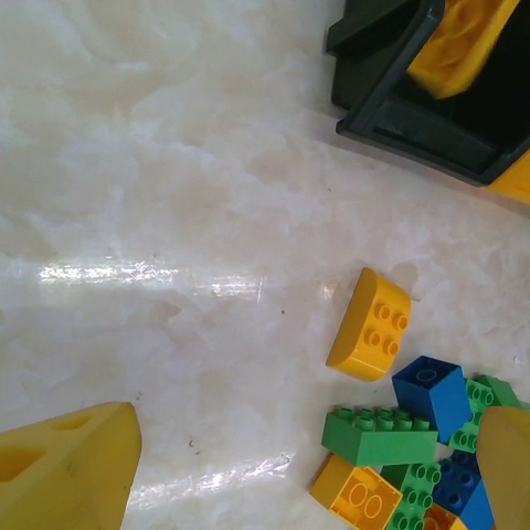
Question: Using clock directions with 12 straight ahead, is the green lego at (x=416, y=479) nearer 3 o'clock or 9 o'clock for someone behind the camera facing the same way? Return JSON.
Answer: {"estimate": "3 o'clock"}

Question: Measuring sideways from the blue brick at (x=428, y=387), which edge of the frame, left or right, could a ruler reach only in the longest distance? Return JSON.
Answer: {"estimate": "left"}

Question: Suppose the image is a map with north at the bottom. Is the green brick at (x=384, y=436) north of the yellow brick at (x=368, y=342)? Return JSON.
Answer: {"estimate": "yes"}

